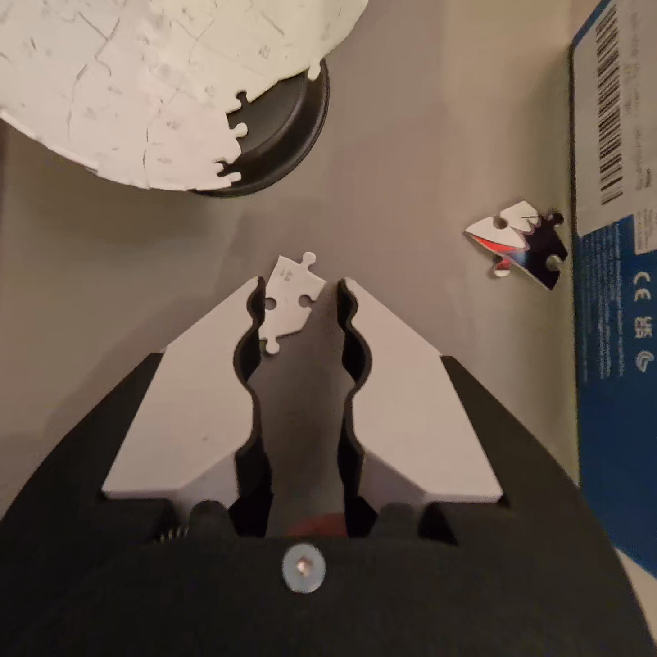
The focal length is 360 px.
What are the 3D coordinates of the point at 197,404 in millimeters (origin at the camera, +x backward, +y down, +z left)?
(-78, 16, 29)

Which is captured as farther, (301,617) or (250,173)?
(250,173)

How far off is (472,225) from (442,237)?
0.039ft

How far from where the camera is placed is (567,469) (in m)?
0.151

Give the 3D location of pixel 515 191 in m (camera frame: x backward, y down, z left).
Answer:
(-0.154, -0.057, -0.076)

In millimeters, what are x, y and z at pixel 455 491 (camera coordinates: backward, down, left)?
(-66, 28, -22)

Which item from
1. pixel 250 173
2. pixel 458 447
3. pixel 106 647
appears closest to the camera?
pixel 106 647

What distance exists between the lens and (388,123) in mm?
156

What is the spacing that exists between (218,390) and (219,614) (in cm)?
4.4

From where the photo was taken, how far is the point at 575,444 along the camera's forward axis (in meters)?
0.151

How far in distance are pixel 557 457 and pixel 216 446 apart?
0.462 ft

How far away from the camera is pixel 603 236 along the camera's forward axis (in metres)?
0.134

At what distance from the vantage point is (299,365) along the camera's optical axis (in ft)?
0.510

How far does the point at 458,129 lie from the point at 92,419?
0.168m

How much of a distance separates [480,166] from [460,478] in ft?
0.440

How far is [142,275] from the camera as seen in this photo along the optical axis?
0.158 m

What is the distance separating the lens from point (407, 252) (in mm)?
155

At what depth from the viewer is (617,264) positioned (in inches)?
5.05

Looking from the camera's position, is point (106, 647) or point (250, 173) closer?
point (106, 647)

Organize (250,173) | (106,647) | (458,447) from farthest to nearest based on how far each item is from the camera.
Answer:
(250,173)
(458,447)
(106,647)

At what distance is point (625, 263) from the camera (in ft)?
0.410

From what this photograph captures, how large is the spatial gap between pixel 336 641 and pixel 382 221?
0.141 meters

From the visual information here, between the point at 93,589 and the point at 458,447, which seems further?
the point at 458,447
